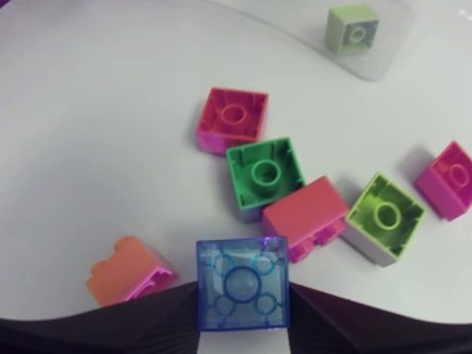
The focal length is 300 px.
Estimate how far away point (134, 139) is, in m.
0.172
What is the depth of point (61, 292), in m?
0.141
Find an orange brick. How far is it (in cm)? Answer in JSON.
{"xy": [129, 268], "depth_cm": 11.5}
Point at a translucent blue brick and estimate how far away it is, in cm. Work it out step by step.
Position in the image: (244, 271)
Edges: (242, 239), (244, 331)
Span in pixels = sqrt((244 - 242)^2 + (331 - 239)^2) = 92 px
True span ≈ 3.1 cm
Distance from the camera = focal length * true span / span in pixels = 300 * 3.1 / 92 = 10.1 cm
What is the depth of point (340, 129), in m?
0.169
